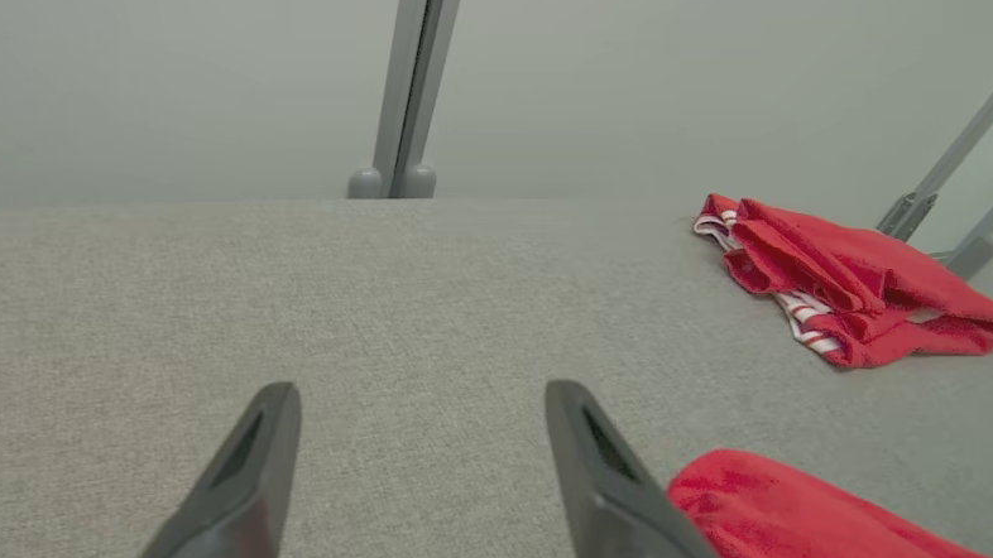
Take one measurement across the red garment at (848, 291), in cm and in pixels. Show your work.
Actual size ≈ 21.0 cm
Edge pixels: (702, 212), (962, 354)
Apparent size = √((962 − 702)² + (354 − 212)²) = 296 px
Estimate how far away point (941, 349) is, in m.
0.429
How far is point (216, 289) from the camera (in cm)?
32.3
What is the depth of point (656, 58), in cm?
74.0
